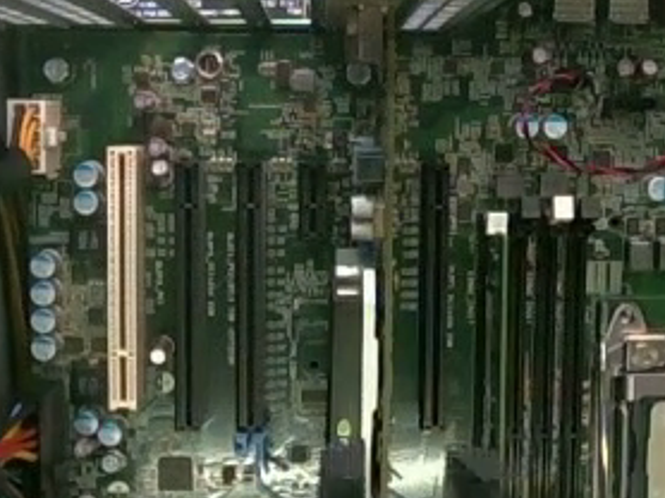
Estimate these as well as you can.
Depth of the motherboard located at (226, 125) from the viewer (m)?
Approximately 0.315 metres.
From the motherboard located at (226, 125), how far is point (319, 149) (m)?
roughly 0.032 metres
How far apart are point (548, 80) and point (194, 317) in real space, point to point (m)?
Around 0.141 metres, point to point.
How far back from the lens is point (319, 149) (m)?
I'd say 0.315 metres.
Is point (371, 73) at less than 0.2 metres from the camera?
No
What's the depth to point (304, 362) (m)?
Estimated at 0.325 metres.
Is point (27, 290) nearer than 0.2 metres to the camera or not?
No
